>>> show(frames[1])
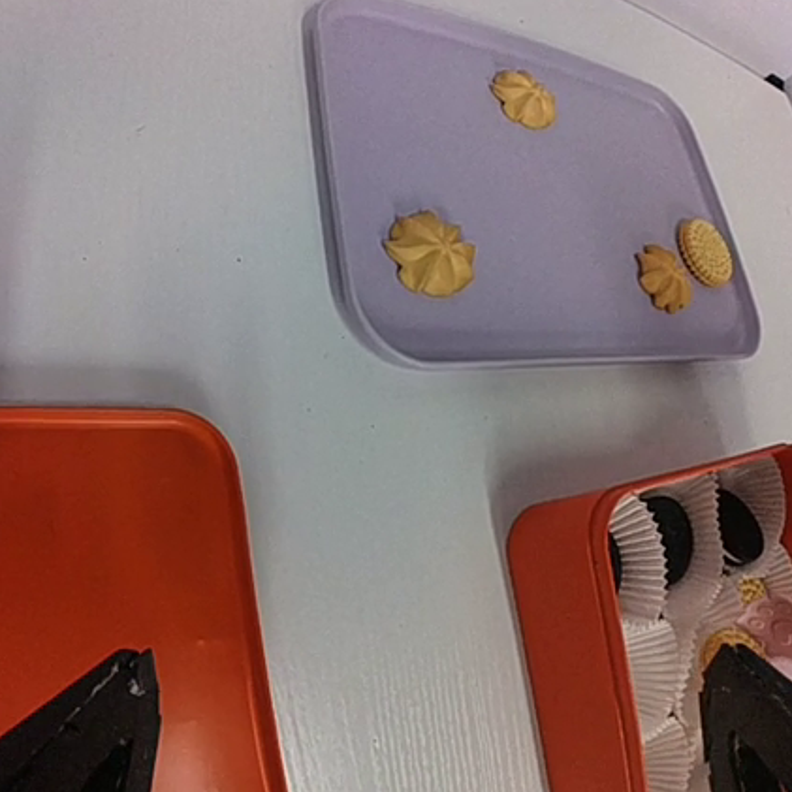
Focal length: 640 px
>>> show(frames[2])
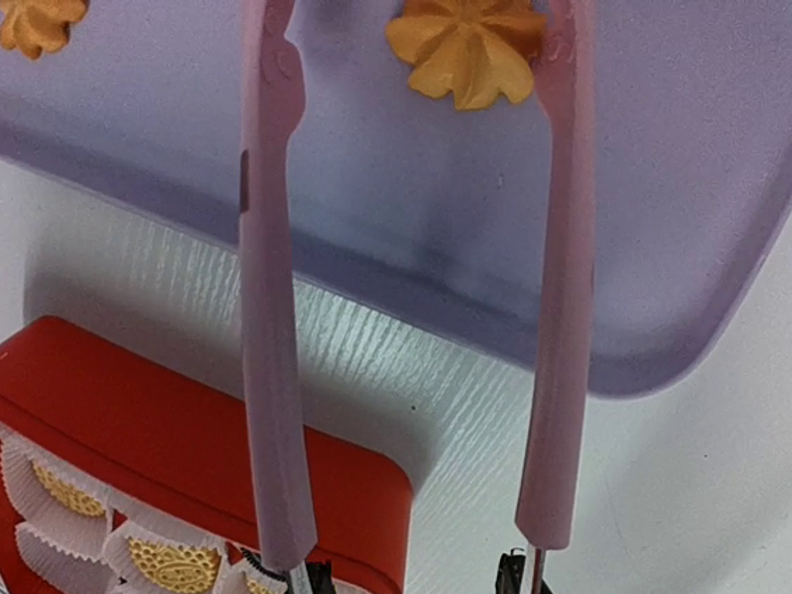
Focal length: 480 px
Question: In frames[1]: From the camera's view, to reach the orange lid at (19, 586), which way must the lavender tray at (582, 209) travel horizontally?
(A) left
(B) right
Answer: (A)

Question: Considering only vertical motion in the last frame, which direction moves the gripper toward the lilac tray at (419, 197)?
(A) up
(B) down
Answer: (A)

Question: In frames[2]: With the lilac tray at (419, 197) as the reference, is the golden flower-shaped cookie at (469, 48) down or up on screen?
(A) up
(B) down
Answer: (A)

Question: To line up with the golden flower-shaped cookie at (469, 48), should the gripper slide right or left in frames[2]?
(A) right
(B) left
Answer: (A)

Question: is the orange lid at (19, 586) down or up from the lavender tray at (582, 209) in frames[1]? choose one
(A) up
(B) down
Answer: (B)

